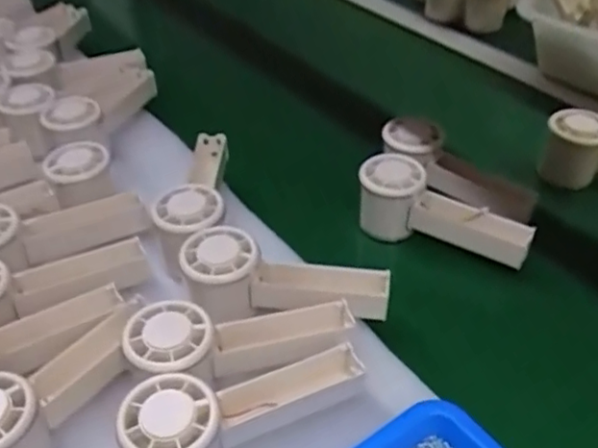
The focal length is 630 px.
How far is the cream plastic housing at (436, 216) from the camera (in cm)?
54.9
